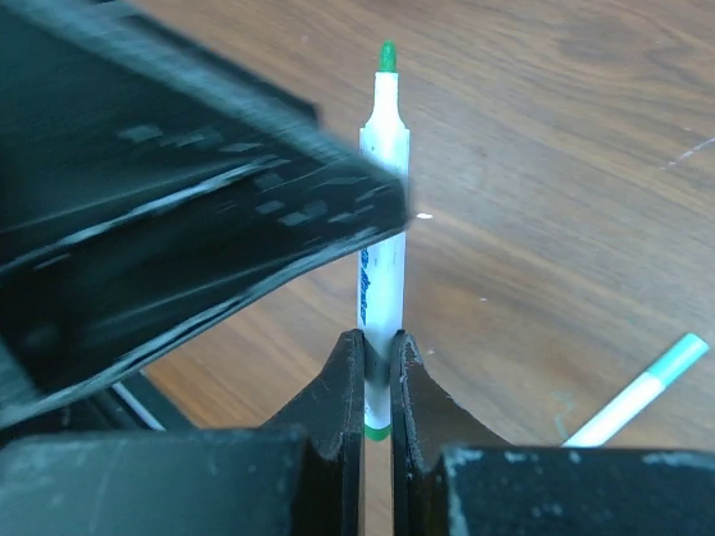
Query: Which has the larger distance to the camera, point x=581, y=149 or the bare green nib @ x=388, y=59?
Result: Probably point x=581, y=149.
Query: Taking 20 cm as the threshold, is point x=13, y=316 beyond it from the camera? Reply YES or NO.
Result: NO.
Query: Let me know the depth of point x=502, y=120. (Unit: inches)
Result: It's about 12.5 in away.
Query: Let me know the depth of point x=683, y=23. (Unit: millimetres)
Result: Approximately 277 mm.
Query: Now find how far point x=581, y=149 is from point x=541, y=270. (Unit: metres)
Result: 0.076 m or so.
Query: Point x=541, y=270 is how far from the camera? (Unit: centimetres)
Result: That's 29.5 cm.
